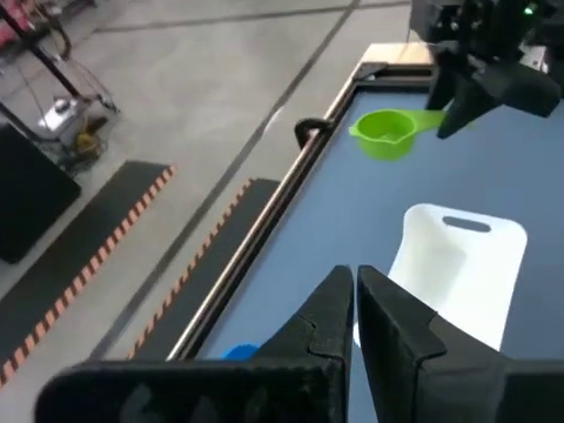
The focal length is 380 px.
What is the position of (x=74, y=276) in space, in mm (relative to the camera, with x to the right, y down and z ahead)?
(-1178, 374, 2286)

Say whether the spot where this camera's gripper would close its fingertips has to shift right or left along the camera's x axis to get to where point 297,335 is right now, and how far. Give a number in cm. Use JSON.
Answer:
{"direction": "left", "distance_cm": 1.8}

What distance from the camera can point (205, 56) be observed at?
3.811 meters

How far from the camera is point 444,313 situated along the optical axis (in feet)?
1.444

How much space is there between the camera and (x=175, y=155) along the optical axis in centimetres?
280.1

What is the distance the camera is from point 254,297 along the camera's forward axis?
57.3 centimetres

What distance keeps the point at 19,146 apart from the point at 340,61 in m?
2.215

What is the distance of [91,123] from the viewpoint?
367.3cm

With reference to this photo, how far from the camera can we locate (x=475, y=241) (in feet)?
1.463

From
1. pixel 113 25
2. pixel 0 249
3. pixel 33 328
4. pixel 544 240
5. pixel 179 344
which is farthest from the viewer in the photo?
pixel 113 25

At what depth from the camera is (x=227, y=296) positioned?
1.920ft

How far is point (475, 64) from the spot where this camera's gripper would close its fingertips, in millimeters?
321

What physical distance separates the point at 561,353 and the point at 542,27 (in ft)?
1.488

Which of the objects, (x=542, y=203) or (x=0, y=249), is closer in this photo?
(x=542, y=203)

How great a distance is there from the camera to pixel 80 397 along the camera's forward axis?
37 millimetres

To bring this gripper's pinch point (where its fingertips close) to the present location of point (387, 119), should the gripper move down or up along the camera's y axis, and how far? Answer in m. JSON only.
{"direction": "up", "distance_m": 0.123}

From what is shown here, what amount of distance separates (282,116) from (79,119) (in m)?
2.044

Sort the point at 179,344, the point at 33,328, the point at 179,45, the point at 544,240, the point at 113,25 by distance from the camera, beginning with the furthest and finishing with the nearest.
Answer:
the point at 113,25, the point at 179,45, the point at 33,328, the point at 179,344, the point at 544,240

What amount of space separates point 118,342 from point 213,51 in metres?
2.950

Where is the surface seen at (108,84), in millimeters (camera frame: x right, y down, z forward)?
(-1813, -1343, 4200)

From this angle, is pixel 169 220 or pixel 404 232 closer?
pixel 404 232

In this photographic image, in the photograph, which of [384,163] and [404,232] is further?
[384,163]

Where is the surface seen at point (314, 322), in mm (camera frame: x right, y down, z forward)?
(6, 20, 70)

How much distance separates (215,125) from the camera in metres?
2.899

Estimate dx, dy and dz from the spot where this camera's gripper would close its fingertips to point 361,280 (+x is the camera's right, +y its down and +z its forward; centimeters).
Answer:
(-0.1, -0.3, -1.5)

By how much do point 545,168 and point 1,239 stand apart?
285.3 cm

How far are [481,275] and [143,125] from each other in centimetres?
327.8
